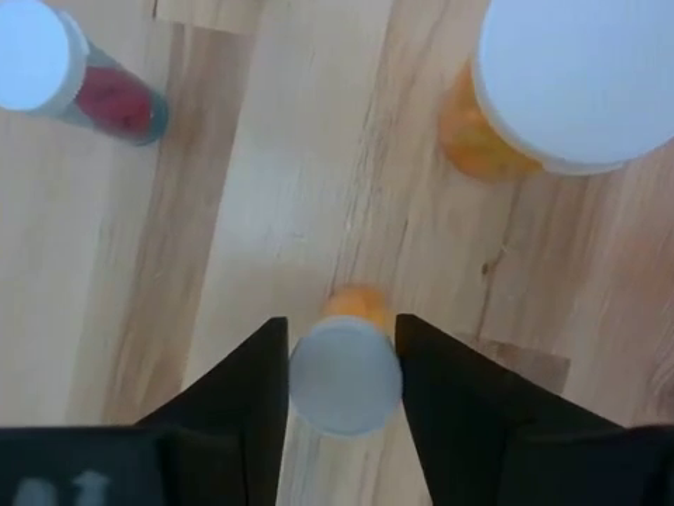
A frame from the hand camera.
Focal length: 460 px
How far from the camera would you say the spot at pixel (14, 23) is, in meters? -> Along the camera's viewing axis, the spot at pixel (14, 23) is 0.101 meters out.
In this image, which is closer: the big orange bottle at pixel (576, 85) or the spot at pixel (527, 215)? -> Of the big orange bottle at pixel (576, 85) and the spot at pixel (527, 215), the one in front from the camera's view is the big orange bottle at pixel (576, 85).
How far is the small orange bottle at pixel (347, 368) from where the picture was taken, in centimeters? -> The distance from the camera to the small orange bottle at pixel (347, 368) is 9.5 centimeters.
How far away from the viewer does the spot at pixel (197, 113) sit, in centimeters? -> The depth of the spot at pixel (197, 113) is 16.1 centimeters.
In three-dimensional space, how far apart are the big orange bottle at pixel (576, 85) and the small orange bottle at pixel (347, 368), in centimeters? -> Measured point to point, the big orange bottle at pixel (576, 85) and the small orange bottle at pixel (347, 368) are 7.2 centimeters apart.
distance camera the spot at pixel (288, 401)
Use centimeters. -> The spot at pixel (288, 401) is at a depth of 9.5 centimeters.
